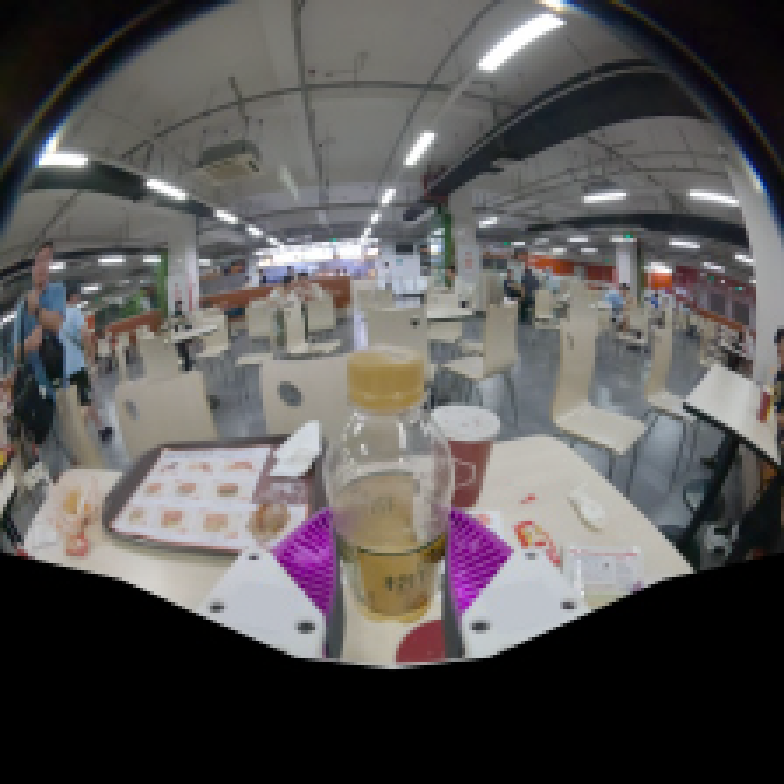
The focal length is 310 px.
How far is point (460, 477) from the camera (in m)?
0.360
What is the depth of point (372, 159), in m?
4.347
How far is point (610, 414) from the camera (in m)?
1.247
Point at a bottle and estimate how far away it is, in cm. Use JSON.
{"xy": [390, 474], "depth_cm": 9.5}
